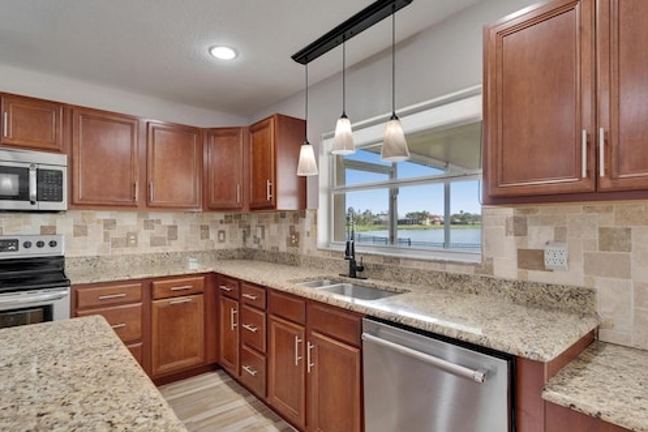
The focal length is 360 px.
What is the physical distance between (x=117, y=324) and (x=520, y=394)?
2655 millimetres

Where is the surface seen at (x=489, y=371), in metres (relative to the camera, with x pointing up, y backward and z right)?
(-0.54, -1.24, 0.57)

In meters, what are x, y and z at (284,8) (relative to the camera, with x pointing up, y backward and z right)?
(1.14, -2.07, -0.22)

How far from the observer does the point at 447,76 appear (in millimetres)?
2173

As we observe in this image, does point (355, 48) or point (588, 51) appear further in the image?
point (355, 48)

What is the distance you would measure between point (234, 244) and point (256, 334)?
1.59 meters

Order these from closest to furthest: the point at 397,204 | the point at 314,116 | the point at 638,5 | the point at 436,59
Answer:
1. the point at 638,5
2. the point at 436,59
3. the point at 397,204
4. the point at 314,116

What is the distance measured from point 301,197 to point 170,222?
1377mm

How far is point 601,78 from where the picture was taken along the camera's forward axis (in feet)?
4.23

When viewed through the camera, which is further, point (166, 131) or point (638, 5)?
point (166, 131)

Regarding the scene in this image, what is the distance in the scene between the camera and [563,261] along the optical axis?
164 centimetres

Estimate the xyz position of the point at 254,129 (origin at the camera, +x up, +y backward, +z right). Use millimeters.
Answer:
(767, -3317, -627)

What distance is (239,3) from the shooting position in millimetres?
2025

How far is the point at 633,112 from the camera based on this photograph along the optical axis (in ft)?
4.01

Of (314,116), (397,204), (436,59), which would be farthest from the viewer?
(314,116)

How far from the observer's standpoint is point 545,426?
1139mm

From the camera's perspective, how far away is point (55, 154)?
268cm

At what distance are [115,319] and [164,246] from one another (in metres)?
0.97

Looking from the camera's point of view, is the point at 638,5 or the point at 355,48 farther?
the point at 355,48

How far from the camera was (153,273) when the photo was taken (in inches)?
113

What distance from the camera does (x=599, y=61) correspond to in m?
1.30

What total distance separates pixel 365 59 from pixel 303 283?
1666 millimetres

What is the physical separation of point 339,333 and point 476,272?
812 millimetres
